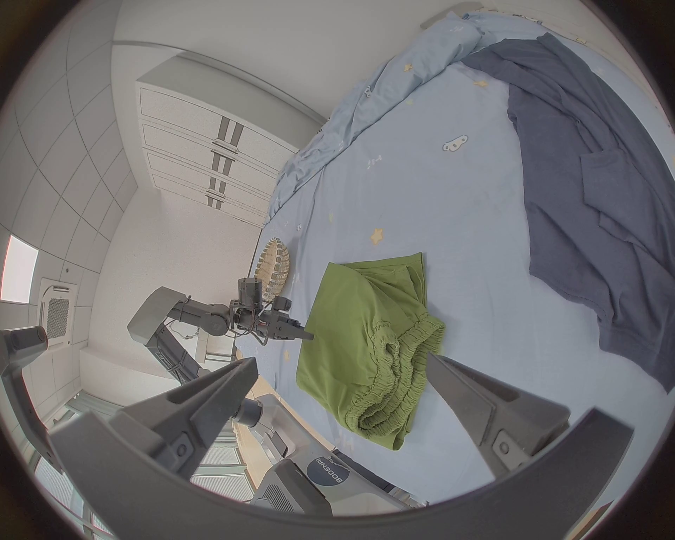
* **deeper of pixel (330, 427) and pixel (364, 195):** pixel (364, 195)
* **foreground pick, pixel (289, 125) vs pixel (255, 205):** pixel (289, 125)
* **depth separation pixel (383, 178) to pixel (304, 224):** 28 centimetres
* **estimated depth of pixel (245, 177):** 157 centimetres
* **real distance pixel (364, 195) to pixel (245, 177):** 167 centimetres
